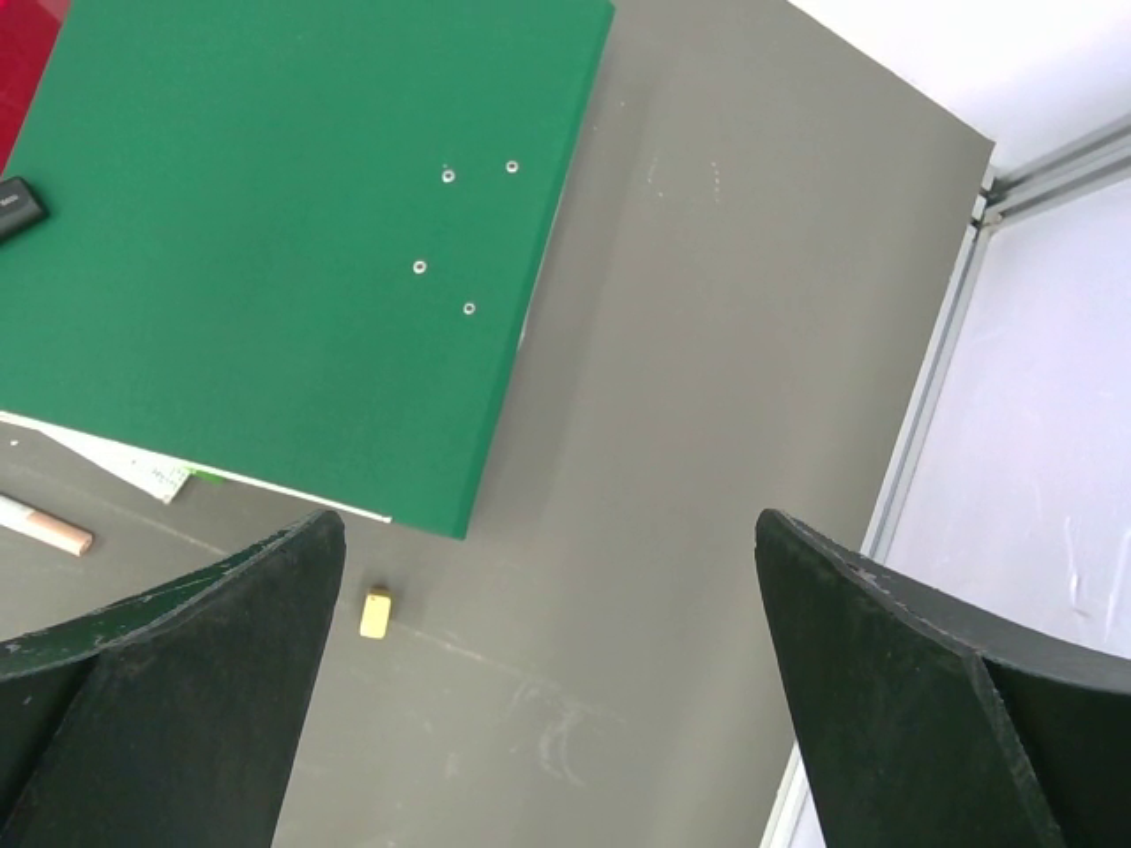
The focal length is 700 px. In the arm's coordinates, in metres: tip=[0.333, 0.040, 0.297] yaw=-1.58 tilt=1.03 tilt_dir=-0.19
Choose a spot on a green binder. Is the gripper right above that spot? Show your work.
Green binder: at (273, 283)
Going straight down, the gripper lands at: (440, 521)
Gap right in the image ≈ -0.086 m
Gap up in the image ≈ 0.121 m
Image right, in the arm's axes = (cos(yaw), sin(yaw)) = (cos(-1.58), sin(-1.58)) = (-0.009, -1.000)
Image up, in the arm's axes = (-sin(yaw), cos(yaw)) = (1.000, -0.009)
Move = gap right * image right + gap up * image up = -0.086 * (-0.009, -1.000) + 0.121 * (1.000, -0.009) = (0.122, 0.085) m
Target = tip + move = (0.333, 0.040) + (0.122, 0.085) = (0.455, 0.125) m
Distance to move = sqrt(0.122^2 + 0.085^2) = 0.149 m
Lined up (within 0.02 m)? 0.149 >= 0.02, so no
